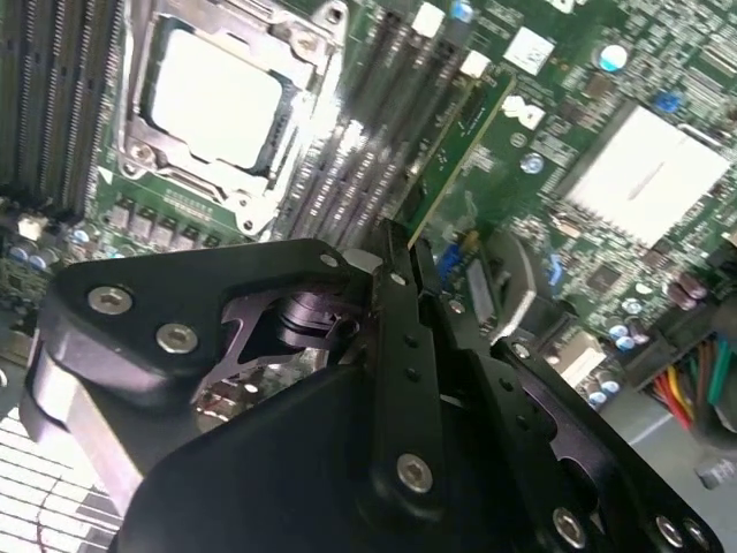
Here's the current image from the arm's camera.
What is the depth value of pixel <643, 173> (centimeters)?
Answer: I'd say 16.9 centimeters.
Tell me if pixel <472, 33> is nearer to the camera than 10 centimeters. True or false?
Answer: false
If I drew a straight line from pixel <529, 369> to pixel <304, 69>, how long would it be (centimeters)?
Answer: Around 12.9 centimeters.
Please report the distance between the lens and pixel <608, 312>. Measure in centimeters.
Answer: It's roughly 21.7 centimeters from the lens.
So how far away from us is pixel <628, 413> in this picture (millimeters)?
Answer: Its depth is about 231 millimeters.
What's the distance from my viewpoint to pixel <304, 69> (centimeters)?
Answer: About 16.7 centimeters.
